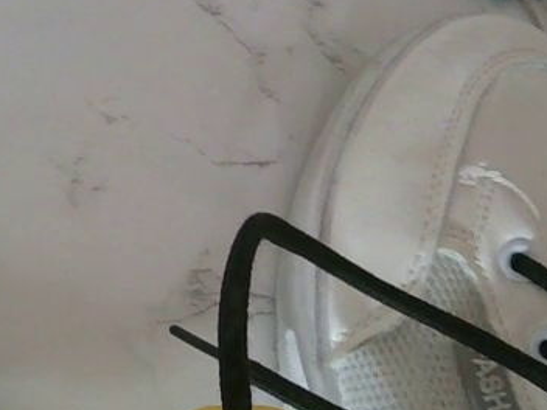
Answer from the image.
How far away does the spot at (x=191, y=222) sit from the point where this was shot (inches)? Round it. Answer: 6 in.
which of the spot at (x=470, y=353) and the spot at (x=134, y=24) does the camera see from farther away Answer: The spot at (x=134, y=24) is further away.
Tell me the distance between the camera and the spot at (x=258, y=52). Use inches. Round it. Answer: 7 in, roughly.
Length of the straight line joining the spot at (x=134, y=24) and the spot at (x=536, y=140) (inches)? Round it. Answer: My estimate is 4 in.
Could you tell me how far apart the spot at (x=112, y=238) and the spot at (x=470, y=353) really are (inches)? Round it. Answer: 3 in
Estimate the camera's range to the spot at (x=112, y=238). Use inches. Round it. Answer: The spot at (x=112, y=238) sits about 6 in away.
I want to know how far the spot at (x=536, y=140) is from the camera. Use inches. Round it. Answer: Roughly 6 in.
